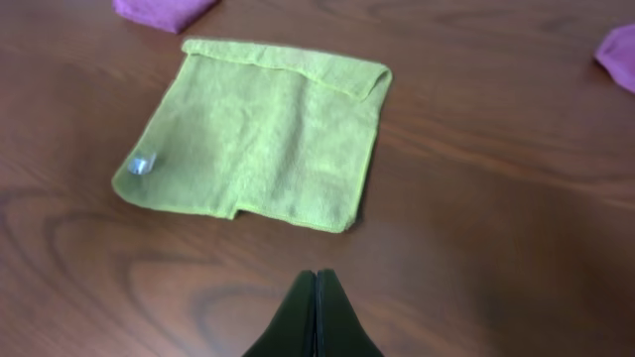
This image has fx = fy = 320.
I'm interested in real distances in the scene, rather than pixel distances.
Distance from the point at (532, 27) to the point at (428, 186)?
294 millimetres.
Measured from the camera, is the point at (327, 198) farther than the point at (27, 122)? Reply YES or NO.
NO.
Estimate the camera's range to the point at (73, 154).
401 millimetres.
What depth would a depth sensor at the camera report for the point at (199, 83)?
442 millimetres.
